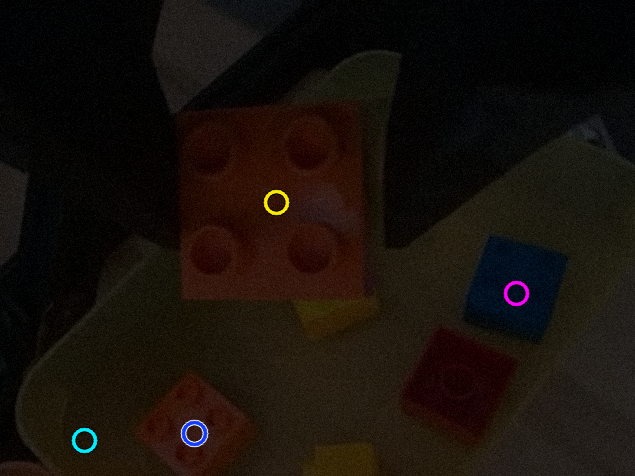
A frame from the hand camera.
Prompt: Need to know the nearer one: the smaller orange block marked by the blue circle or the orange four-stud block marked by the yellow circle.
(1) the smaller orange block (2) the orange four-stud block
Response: 2

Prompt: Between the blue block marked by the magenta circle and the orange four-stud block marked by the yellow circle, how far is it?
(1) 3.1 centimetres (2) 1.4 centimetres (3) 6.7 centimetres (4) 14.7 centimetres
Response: 4

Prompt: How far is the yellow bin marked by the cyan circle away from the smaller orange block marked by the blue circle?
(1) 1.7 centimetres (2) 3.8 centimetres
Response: 2

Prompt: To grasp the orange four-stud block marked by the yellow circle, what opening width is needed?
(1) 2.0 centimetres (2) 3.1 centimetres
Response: 2

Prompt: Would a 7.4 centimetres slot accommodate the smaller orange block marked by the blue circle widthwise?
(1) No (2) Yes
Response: 2

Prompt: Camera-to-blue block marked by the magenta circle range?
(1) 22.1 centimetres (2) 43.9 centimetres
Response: 1

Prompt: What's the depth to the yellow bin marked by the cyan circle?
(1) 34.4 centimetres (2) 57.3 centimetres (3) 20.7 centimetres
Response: 3

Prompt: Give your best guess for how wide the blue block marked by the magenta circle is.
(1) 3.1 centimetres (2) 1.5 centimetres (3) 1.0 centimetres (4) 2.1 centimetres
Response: 1

